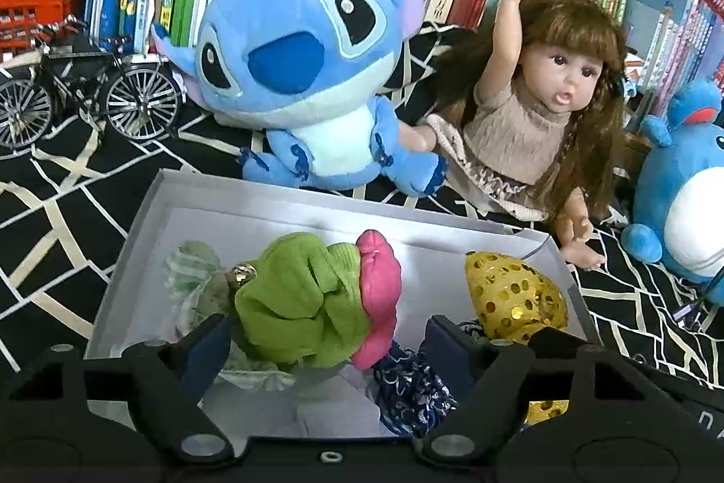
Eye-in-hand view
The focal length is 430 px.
With the camera unmoved, the horizontal direction the white box at (150,224) must move in to be centred is right.
the long-haired doll is the destination; in depth from the camera, the pink scrunchie at (379,281) goes farther
Against the pink scrunchie at (379,281), in depth from the camera, the model bicycle is farther.
Looking at the image, the blue Stitch plush is positioned relative to the yellow sequin bow in this vertical direction: up.
Left/right direction to push the blue Stitch plush to the yellow sequin bow: right.
